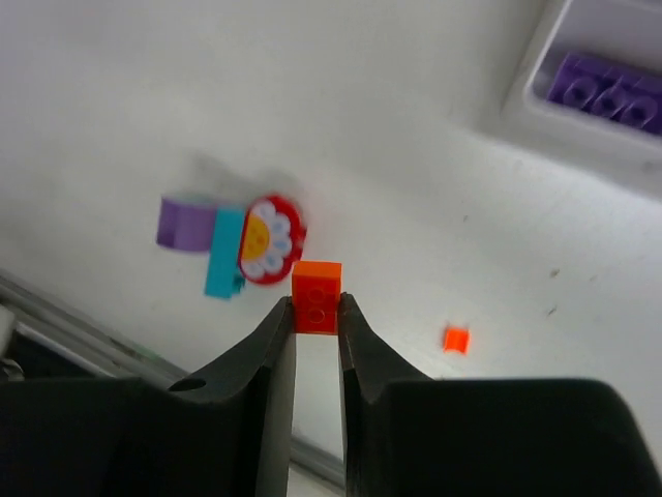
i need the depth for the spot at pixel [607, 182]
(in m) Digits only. 0.263
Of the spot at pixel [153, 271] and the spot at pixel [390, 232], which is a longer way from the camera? spot at pixel [153, 271]
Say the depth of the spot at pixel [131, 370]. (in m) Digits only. 0.362
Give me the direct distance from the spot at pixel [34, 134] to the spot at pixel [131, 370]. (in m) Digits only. 0.221
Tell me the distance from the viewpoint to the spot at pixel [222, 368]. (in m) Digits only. 0.084
